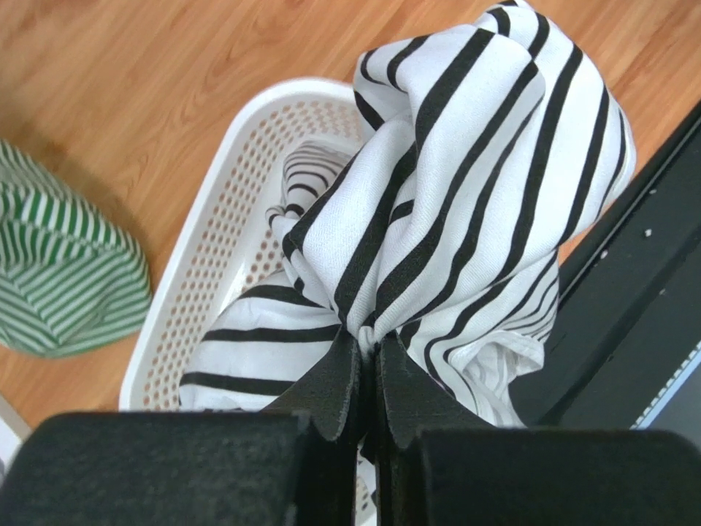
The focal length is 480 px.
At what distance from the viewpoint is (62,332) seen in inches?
18.16

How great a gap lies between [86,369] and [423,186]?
1.615ft

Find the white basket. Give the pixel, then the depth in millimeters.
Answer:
(211, 219), 403 millimeters

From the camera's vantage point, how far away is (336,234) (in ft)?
0.405

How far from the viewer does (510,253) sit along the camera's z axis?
12.7 centimetres

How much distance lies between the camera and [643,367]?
420 millimetres

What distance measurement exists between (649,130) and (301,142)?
0.323 m

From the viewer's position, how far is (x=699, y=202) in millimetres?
415

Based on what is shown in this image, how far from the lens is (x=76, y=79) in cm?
49.3

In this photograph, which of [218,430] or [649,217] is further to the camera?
[649,217]

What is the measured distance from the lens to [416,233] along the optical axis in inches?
4.55

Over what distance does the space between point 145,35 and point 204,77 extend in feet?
0.250

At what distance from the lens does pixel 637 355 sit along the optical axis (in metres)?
0.421

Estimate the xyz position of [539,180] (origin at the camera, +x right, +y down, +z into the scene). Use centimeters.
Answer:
(5.2, -2.3, 12.8)

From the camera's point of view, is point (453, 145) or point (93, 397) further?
point (93, 397)

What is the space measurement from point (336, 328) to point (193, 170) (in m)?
0.383

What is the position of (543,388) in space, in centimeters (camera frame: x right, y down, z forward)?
(18.1, 11.7, 43.3)

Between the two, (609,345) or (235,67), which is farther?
(235,67)
